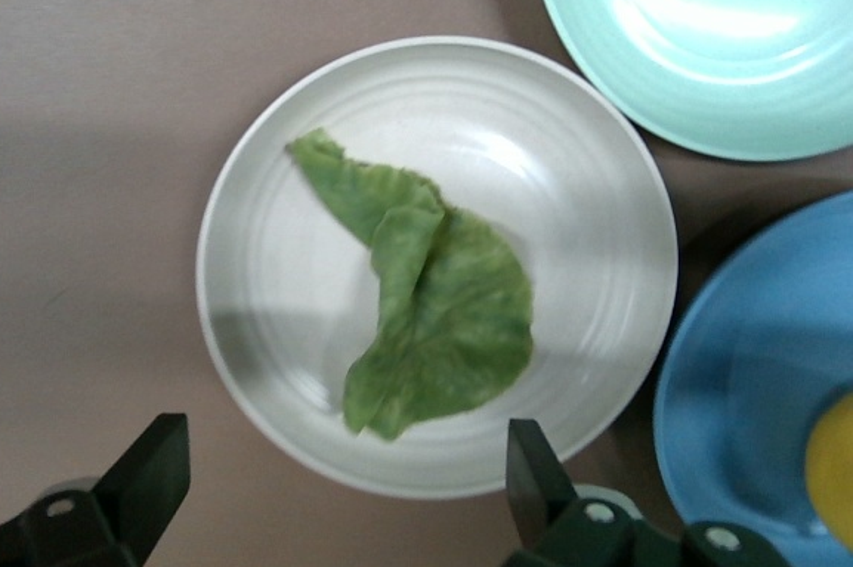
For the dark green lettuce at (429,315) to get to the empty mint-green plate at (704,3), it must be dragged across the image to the right.
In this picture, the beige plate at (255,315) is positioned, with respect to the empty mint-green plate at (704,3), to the left.
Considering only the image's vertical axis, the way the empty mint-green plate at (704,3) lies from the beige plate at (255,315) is up.
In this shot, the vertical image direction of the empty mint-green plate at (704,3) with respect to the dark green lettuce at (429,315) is up.
